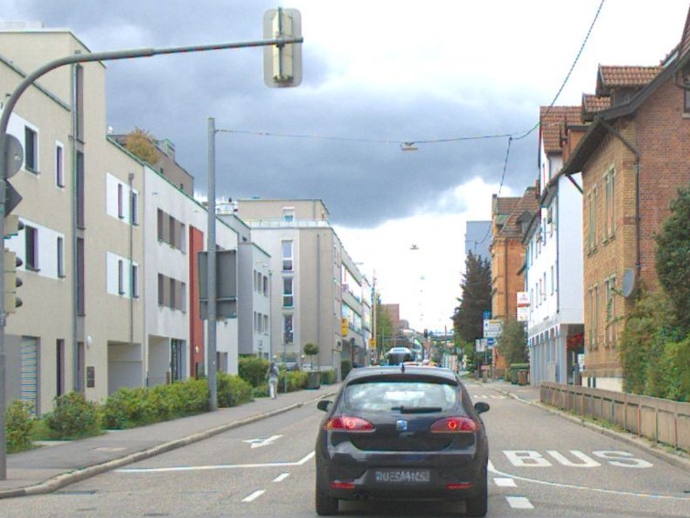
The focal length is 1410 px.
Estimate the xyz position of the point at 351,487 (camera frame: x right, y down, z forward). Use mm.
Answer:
(66, 2029, 13078)

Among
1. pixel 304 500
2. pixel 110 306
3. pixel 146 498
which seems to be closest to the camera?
pixel 304 500

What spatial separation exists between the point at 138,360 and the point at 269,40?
4157 cm

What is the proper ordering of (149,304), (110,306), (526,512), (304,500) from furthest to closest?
(149,304) > (110,306) > (304,500) > (526,512)

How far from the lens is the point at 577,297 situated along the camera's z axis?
63806 millimetres

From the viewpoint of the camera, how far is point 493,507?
13800 mm

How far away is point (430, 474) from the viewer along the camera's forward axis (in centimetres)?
1307

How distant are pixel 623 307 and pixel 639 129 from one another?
17.1 feet

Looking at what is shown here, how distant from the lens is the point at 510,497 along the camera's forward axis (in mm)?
16183

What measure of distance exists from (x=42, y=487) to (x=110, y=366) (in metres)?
41.9

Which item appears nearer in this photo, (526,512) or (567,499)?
(526,512)

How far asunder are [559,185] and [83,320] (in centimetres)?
2431

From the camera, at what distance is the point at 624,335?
4195cm

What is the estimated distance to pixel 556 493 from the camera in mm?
16782

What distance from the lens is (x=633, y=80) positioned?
150ft

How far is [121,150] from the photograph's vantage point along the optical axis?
2222 inches

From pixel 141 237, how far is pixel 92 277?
896cm

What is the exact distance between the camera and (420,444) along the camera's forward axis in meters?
13.0

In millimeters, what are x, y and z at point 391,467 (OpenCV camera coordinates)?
(425, 1831, 12973)

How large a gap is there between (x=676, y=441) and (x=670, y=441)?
0.46 meters

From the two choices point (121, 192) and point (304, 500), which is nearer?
point (304, 500)

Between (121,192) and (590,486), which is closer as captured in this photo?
(590,486)

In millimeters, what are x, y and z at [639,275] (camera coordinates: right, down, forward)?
(8992, 457, 42670)
